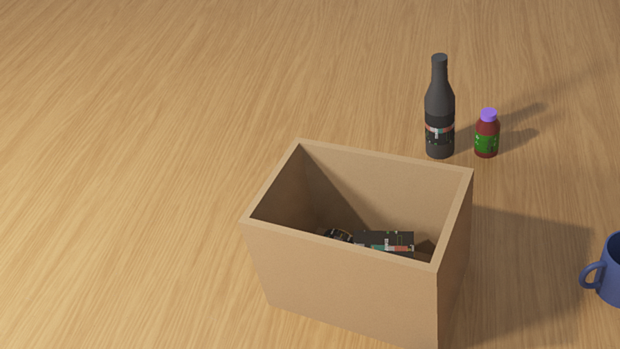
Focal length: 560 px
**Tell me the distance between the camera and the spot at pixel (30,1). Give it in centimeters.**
Roughly 217.6 centimeters.

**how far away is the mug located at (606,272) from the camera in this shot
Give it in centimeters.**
Roughly 85.6 centimeters.

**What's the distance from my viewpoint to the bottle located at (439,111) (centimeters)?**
Roughly 109.3 centimeters.

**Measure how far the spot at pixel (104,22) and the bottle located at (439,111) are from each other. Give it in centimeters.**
Roughly 133.0 centimeters.

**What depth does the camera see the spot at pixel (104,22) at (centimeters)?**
Roughly 192.8 centimeters.

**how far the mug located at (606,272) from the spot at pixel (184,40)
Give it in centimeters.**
Roughly 134.3 centimeters.

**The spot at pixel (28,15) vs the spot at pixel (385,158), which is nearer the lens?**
The spot at pixel (385,158).

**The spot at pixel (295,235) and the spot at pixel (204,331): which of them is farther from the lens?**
The spot at pixel (204,331).

